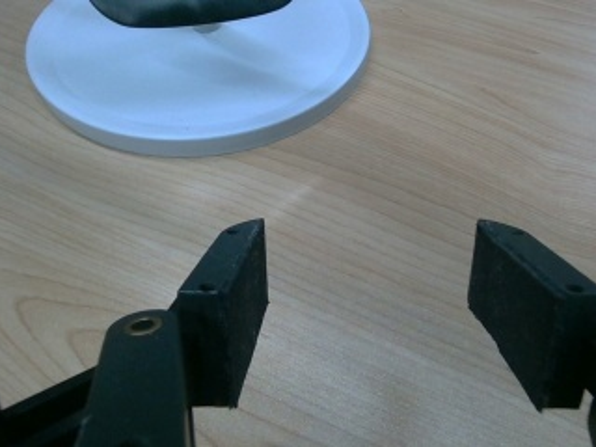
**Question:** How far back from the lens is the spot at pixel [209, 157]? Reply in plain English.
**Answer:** Looking through the camera, the spot at pixel [209, 157] is about 21.4 centimeters away.

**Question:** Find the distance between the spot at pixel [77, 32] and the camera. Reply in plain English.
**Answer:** The distance between the camera and the spot at pixel [77, 32] comes out to 26.0 centimeters.

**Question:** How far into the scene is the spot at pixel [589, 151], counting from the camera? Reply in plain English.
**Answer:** From the lens, the spot at pixel [589, 151] is about 20.8 centimeters away.

